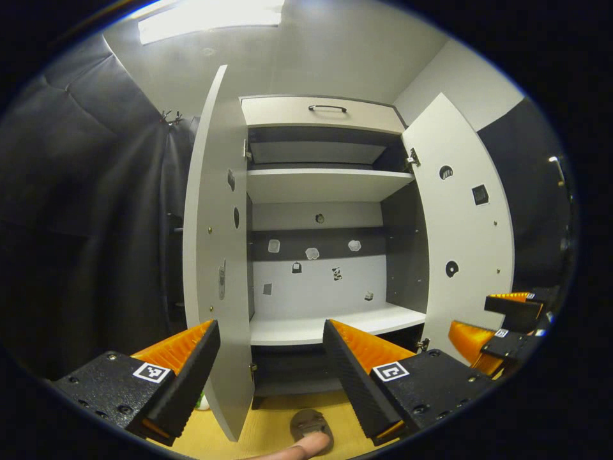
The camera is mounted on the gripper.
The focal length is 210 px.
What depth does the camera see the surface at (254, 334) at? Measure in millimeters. Its depth is about 436 mm.
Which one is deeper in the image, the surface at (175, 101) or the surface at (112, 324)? Farther: the surface at (175, 101)
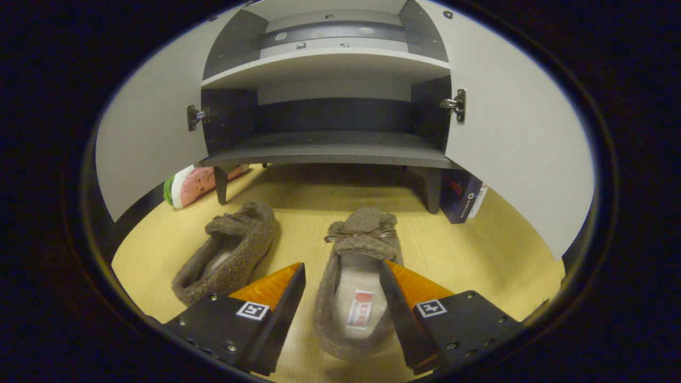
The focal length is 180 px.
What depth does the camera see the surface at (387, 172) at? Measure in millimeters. Its depth is about 450 mm.
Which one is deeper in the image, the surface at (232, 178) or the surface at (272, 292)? Farther: the surface at (232, 178)
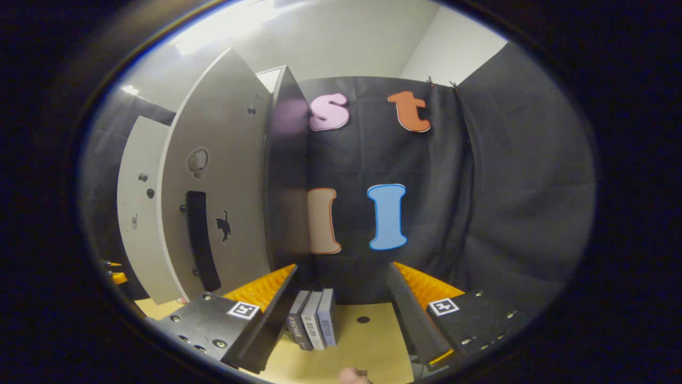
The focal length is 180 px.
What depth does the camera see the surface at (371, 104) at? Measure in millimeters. Its depth is about 678 mm.
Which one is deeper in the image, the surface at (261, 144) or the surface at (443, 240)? Farther: the surface at (443, 240)
